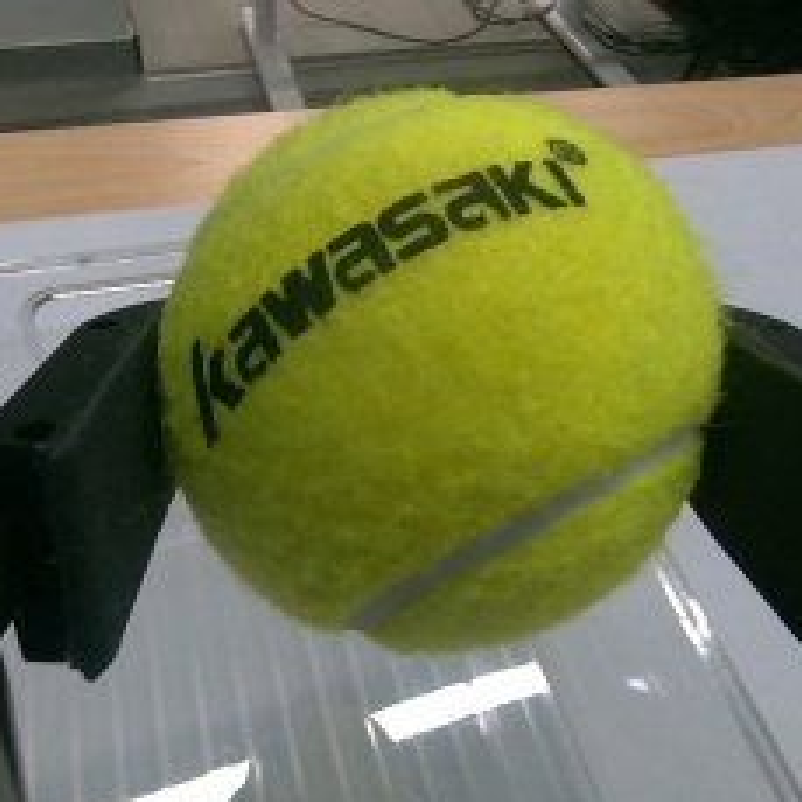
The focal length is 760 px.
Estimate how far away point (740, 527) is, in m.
0.091
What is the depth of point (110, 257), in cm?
19.0
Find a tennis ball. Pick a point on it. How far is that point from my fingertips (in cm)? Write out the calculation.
Where the fingertips would meet: pixel (411, 387), depth ≈ 10.8 cm
Tennis ball: pixel (443, 341), depth ≈ 6.0 cm
Ahead = object depth - fingertip depth = 6.0 - 10.8 = -4.8 cm
Right of the fingertips ≈ 0.0 cm
Down from the fingertips ≈ -0.2 cm
Distance = sqrt(ahead^2 + right^2 + down^2) = sqrt((-4.8)^2 + 0.0^2 + (-0.2)^2) = 4.8 cm
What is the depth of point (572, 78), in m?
1.833
